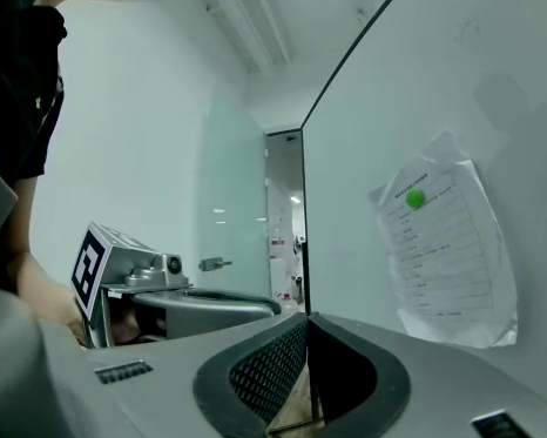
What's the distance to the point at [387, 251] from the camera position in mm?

Around 293 millimeters

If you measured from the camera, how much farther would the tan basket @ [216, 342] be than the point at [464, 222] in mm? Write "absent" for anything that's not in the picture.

absent

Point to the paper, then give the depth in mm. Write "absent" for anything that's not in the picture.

[446, 253], 173 millimeters

